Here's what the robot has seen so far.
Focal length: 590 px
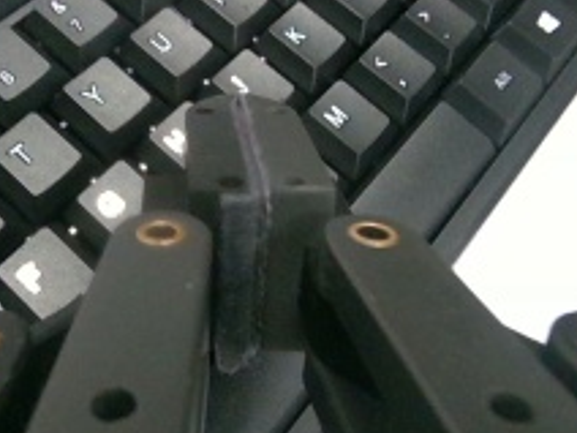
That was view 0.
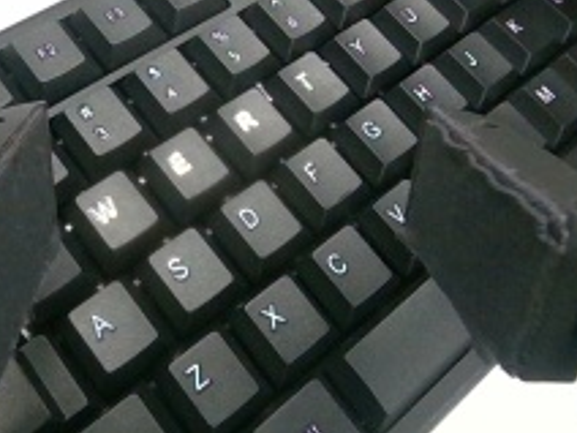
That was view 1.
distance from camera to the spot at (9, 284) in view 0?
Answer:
Estimated at 0.095 m.
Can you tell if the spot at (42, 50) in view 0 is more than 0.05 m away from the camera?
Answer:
yes
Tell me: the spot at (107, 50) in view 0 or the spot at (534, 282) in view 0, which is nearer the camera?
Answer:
The spot at (107, 50) in view 0 is closest.
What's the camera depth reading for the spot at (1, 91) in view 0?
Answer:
Depth: 0.107 m.
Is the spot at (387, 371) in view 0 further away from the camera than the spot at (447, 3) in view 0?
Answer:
no
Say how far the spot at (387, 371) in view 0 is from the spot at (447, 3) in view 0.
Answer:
Roughly 0.107 m.
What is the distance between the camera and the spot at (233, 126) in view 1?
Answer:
Somewhere near 0.132 m.
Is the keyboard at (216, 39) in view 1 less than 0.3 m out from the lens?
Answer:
yes
